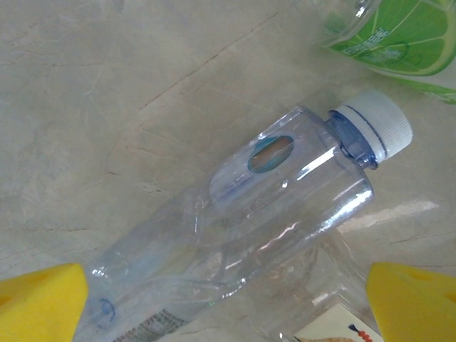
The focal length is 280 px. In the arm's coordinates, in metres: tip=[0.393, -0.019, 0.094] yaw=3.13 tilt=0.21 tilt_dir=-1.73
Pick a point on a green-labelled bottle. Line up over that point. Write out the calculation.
Green-labelled bottle: at (399, 32)
Where the gripper would land: (221, 200)
Error right in the picture ≈ 0.060 m
Error up in the picture ≈ 0.079 m
Picture right, in the arm's axes = (cos(yaw), sin(yaw)) = (cos(3.13), sin(3.13)) = (-1.000, 0.012)
Picture up, in the arm's axes = (-sin(yaw), cos(yaw)) = (-0.012, -1.000)
Move = error right × picture right + error up × picture up = 0.060 × (-1.000, 0.012) + 0.079 × (-0.012, -1.000) = (-0.061, -0.078) m
Target = tip + move = (0.393, -0.019) + (-0.061, -0.078) = (0.332, -0.097) m
Length of the move = √((-0.061)² + (-0.078)²) = 0.099 m
Already lined up (within 0.02 m)? 0.099 ≥ 0.02, so no
